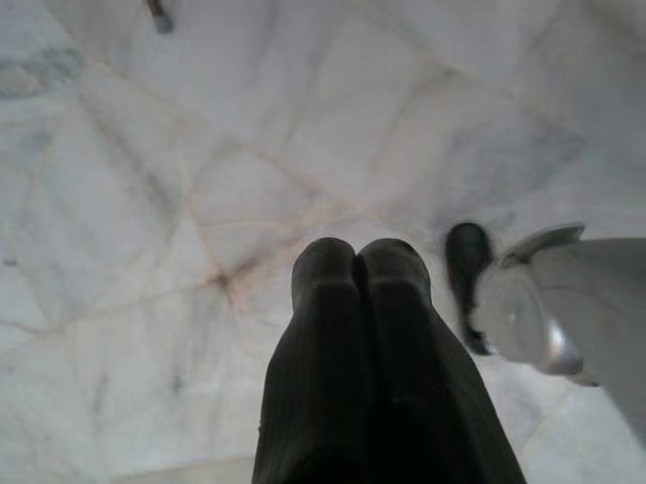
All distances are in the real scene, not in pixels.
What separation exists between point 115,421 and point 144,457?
85mm

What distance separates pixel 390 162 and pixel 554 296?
1.382 feet

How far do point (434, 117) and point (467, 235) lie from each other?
0.180 metres

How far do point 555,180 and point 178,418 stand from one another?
2.383 feet

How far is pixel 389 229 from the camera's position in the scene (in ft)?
2.088

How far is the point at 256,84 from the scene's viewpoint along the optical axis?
66.2 centimetres

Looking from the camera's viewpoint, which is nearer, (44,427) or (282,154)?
(282,154)

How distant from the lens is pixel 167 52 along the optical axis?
27.25 inches

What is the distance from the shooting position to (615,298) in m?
0.191

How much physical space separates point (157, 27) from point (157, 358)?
1.854 feet

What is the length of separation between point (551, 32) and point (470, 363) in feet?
2.168

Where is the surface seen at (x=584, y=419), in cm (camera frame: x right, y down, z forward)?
(37.3, 25.9, 60.7)

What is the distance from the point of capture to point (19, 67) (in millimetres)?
764

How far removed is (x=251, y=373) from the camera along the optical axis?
0.703 m

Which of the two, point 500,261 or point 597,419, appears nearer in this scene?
point 500,261

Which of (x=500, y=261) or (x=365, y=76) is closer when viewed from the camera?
(x=500, y=261)

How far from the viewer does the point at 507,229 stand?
606 millimetres

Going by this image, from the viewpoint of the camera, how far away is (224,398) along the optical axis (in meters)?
0.717

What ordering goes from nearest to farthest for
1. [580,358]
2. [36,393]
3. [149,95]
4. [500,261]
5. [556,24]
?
[580,358], [500,261], [556,24], [149,95], [36,393]

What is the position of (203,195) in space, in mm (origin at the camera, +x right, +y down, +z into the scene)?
(-205, -77, 694)

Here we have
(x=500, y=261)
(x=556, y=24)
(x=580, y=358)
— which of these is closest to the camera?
(x=580, y=358)

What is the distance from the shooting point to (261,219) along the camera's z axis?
0.675m

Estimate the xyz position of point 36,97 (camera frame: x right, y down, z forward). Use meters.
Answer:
(-0.528, -0.262, 0.759)
